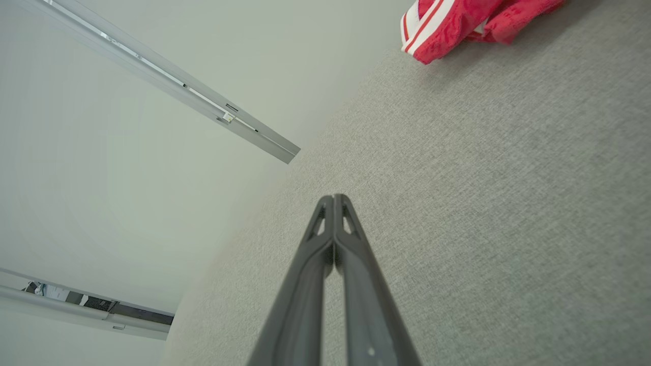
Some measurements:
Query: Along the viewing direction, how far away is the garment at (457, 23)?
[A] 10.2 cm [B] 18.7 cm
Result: B
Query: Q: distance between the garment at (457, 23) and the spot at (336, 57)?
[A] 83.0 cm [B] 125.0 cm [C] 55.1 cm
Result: C
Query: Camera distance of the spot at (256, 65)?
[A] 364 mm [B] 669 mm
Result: B
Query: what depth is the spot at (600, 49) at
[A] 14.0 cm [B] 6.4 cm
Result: A
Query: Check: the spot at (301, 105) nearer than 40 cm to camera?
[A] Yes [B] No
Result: B
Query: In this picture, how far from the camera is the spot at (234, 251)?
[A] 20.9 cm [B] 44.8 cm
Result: B
